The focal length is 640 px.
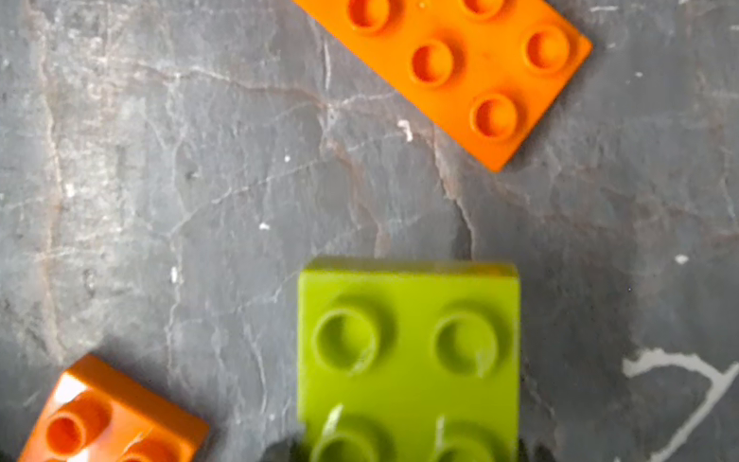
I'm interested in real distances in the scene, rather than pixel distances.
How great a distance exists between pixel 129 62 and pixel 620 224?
0.363 ft

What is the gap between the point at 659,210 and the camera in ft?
0.436

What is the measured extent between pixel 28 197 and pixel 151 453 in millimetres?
57

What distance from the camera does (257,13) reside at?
134mm

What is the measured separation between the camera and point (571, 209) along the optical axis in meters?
0.135

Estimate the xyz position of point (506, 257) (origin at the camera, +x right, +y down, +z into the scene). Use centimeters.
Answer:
(3.0, 0.5, 13.8)

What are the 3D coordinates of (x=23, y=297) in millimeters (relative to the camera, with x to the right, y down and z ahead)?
(-75, 12, 151)

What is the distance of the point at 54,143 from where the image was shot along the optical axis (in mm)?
143

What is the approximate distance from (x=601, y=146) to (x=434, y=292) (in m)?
0.065

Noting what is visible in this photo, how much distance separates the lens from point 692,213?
132mm

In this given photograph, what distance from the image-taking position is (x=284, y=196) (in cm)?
14.0

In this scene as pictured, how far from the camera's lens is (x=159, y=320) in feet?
0.488

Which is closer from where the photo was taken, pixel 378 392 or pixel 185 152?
pixel 378 392

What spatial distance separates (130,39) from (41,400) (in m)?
0.077

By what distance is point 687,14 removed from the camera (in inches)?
4.92

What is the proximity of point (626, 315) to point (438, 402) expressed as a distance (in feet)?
0.220

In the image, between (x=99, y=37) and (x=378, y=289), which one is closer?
(x=378, y=289)

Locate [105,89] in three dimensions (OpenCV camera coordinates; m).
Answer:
(-0.057, -0.029, 0.140)

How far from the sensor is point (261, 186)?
141 mm

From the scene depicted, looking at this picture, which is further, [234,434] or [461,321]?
[234,434]

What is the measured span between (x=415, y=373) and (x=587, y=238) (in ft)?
0.209
